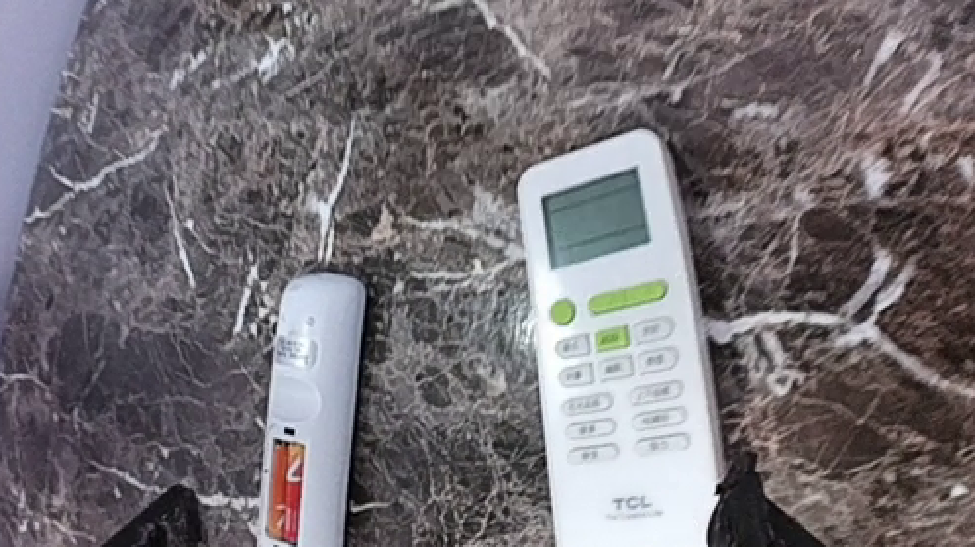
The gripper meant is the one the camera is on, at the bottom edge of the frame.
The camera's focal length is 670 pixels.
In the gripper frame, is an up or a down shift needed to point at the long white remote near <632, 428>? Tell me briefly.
It's down.
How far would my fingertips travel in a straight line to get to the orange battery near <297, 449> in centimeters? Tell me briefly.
Close to 19.1 centimeters.
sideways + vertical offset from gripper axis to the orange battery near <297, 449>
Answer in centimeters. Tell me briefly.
Move 6.7 centimeters left and 12.6 centimeters down.
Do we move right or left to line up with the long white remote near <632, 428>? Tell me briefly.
For the long white remote near <632, 428>, it's right.
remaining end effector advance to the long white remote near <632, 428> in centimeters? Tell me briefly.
Approx. 7.8 centimeters.
